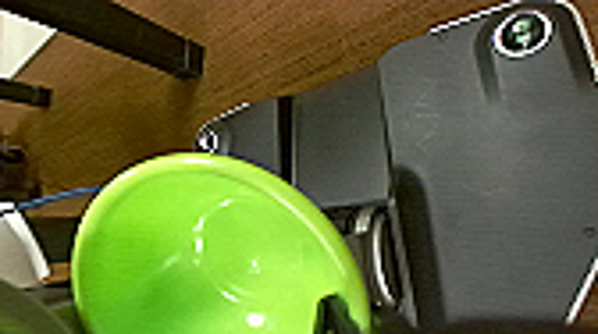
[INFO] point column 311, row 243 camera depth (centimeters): 12.5
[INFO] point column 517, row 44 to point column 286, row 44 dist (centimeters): 48.3
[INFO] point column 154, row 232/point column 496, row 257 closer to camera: point column 154, row 232
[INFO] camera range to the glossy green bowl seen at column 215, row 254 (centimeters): 15.1
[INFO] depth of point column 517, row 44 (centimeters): 38.0
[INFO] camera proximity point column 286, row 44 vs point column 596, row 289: point column 596, row 289
